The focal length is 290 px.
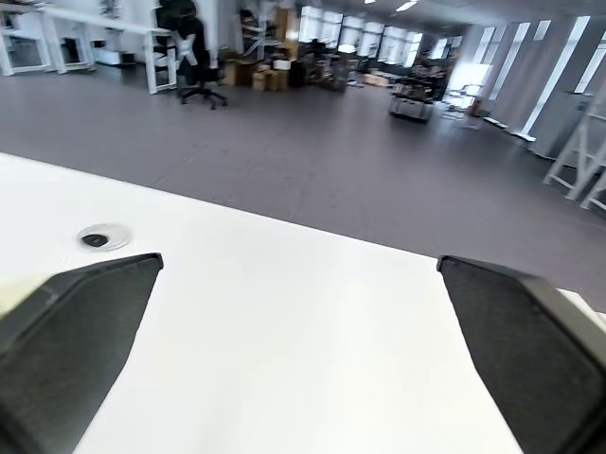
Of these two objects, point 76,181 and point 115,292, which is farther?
point 76,181

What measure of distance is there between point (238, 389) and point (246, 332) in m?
0.06

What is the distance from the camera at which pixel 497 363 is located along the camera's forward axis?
68 millimetres

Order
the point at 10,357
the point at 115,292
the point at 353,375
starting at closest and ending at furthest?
the point at 10,357, the point at 115,292, the point at 353,375

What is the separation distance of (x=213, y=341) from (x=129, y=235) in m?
0.19

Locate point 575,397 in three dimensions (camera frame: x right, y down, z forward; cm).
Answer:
(4.7, 2.7, 4.8)

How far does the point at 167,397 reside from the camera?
8.90 inches

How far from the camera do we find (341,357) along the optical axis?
290mm

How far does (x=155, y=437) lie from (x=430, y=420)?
0.23 m

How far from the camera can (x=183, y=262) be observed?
1.147ft

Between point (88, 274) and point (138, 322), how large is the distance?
0.081ft

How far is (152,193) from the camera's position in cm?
45.6

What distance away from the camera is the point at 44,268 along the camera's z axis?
299mm

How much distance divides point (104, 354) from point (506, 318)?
0.309 ft

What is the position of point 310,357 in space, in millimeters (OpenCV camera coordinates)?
(7, 113, 281)

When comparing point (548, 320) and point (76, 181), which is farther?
point (76, 181)

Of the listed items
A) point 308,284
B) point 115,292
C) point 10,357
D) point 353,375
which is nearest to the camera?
point 10,357

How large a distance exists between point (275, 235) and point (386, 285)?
0.18 metres

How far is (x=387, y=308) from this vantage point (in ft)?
1.18

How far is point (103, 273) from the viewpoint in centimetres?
6.9

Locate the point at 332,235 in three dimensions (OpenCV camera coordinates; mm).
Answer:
(50, -12, 478)

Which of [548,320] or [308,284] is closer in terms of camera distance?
[548,320]

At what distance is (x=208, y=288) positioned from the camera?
0.33 m
